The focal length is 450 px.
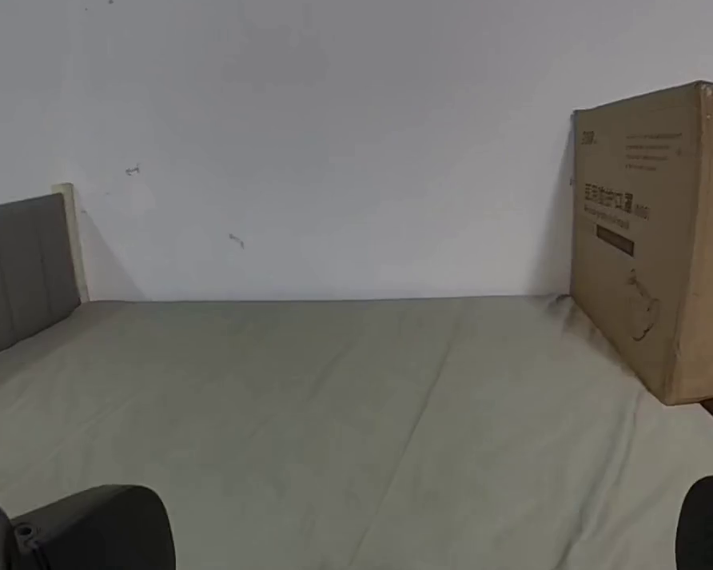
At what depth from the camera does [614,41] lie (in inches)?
36.91

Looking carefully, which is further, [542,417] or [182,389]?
[182,389]

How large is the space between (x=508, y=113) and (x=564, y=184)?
239 mm

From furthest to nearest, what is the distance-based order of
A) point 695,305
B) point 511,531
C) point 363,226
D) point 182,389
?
point 363,226 > point 182,389 > point 695,305 > point 511,531

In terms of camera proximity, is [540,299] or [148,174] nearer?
[540,299]

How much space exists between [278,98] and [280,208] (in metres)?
0.295

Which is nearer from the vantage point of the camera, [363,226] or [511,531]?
[511,531]

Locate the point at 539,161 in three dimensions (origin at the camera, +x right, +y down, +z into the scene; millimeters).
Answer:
(467, -321, 1077)

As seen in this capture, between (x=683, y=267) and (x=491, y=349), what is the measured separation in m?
0.403

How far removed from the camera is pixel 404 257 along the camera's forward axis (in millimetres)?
1206

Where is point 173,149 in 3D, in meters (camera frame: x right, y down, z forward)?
(-0.542, -0.381, 1.225)

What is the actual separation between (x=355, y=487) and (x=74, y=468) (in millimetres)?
407

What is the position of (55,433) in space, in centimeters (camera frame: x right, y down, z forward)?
(-50.2, 24.4, 63.0)

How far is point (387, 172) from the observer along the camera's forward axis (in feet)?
3.772

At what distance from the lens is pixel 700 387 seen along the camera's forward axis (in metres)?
0.569

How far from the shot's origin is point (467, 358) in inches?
32.74

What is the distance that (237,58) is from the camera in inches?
44.21

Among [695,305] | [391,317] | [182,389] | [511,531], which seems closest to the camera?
[511,531]

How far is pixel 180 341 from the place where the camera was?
0.998 metres

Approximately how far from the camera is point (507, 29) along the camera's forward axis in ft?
3.238

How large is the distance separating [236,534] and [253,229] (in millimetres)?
918

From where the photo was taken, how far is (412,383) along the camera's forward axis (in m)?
0.756

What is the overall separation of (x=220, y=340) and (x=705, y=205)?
3.173ft
